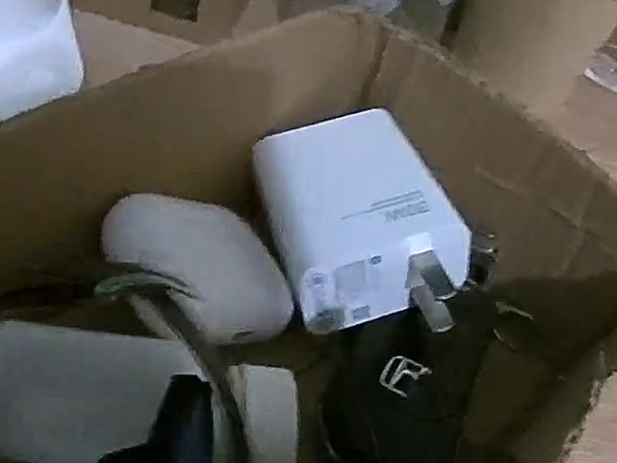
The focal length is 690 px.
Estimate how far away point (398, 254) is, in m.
0.172
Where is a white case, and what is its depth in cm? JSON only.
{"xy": [193, 252], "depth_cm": 16.9}
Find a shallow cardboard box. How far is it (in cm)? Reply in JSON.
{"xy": [551, 163], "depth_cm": 18.2}
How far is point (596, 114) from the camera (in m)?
0.311
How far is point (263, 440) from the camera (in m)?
0.142
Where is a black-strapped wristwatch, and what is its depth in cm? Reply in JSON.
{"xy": [48, 330], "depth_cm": 14.3}
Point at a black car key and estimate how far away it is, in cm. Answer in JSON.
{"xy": [406, 386], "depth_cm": 17.3}
